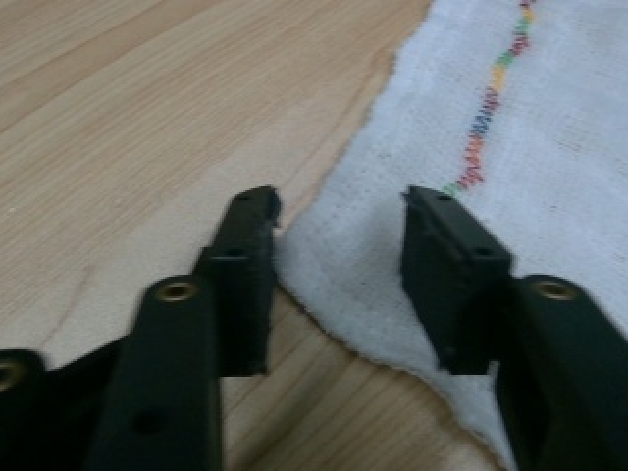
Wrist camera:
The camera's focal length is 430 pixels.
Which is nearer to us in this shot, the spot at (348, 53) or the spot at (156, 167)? spot at (156, 167)
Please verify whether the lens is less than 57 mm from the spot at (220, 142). no
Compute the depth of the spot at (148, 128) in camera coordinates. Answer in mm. 126
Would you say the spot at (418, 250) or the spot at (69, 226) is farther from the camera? spot at (69, 226)
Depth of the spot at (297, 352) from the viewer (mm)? 101
